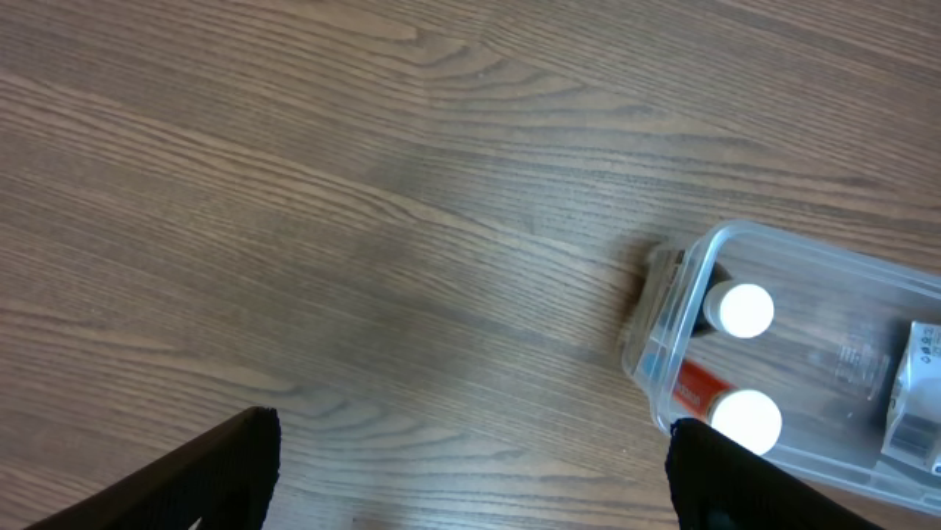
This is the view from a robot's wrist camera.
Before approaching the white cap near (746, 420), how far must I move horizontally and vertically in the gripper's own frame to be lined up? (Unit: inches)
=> 5.3 inches right, then 3.9 inches down
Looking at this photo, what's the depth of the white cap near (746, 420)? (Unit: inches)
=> 9.2 inches
